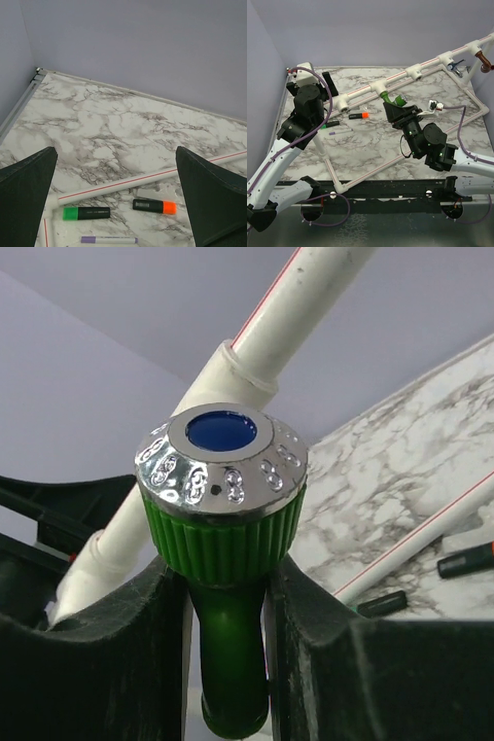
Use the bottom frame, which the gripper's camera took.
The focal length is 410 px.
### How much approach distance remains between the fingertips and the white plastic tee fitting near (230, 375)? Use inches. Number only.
2.7

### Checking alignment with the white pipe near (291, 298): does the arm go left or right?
right

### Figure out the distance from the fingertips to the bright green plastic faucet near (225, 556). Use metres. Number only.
0.057

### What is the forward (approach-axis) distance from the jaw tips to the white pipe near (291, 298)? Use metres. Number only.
0.079

